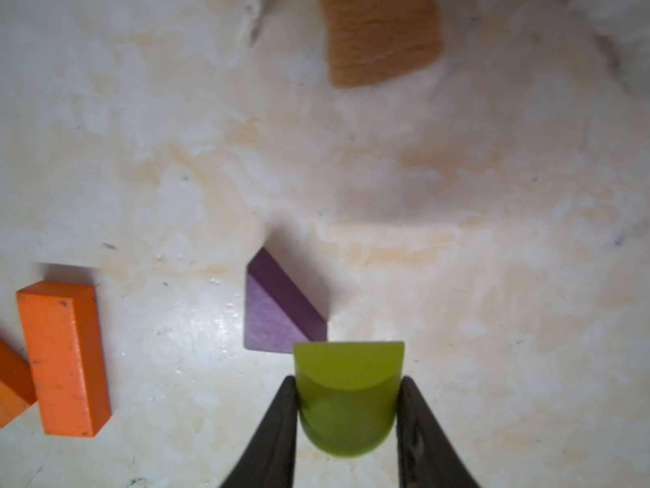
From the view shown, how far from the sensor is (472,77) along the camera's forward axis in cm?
13.4

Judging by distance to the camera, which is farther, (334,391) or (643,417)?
(643,417)

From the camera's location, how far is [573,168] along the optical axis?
145 mm

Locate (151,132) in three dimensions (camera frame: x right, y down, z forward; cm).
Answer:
(-8.8, -5.2, 14.2)

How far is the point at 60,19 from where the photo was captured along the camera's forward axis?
13.0cm

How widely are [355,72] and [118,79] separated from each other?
11.8 cm

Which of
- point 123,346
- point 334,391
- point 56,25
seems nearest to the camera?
point 334,391

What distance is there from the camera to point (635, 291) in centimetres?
16.3

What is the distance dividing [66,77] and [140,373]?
15.6cm

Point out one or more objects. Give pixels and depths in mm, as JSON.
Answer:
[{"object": "purple triangle", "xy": [277, 312], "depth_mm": 133}, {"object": "lime-green rounded stub", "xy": [348, 393], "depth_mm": 82}]

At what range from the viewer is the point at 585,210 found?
151mm

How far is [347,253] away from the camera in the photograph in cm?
15.7

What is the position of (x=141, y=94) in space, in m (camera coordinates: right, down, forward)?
(-0.090, -0.069, 0.137)

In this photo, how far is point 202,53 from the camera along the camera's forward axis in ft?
0.43

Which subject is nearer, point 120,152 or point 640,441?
point 120,152

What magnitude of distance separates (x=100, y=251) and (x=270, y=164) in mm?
106

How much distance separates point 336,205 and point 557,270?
13.8 centimetres

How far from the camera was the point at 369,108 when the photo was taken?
5.42 inches
